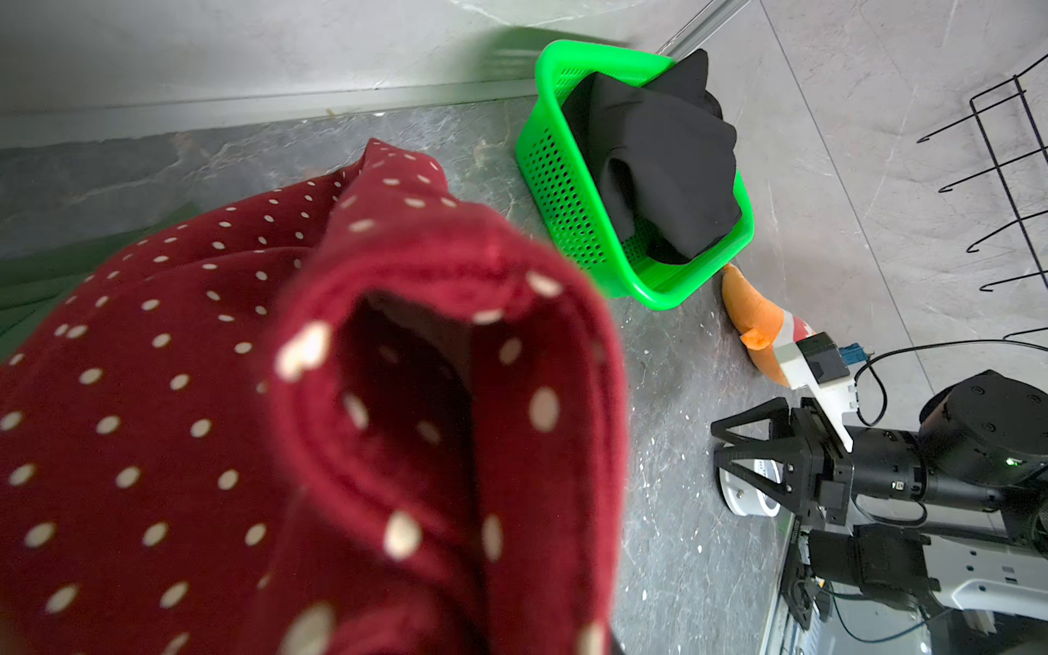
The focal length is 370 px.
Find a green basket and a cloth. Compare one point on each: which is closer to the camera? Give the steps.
Green basket: at (627, 274), depth ≈ 32.1 cm
Cloth: at (653, 135), depth ≈ 36.4 cm
Comparison: 32.1 < 36.4
Answer: green basket
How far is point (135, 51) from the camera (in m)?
0.201
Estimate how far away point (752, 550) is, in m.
0.493
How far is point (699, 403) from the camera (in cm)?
50.5
